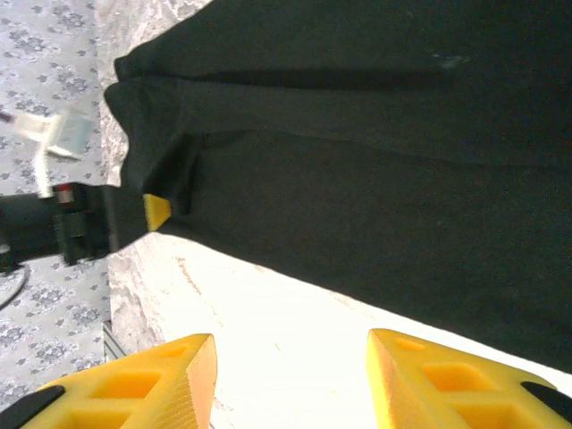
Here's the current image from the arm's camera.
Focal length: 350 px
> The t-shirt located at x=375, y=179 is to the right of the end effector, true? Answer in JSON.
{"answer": true}
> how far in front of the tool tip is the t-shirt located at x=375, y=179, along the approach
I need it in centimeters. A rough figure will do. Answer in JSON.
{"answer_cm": 13}
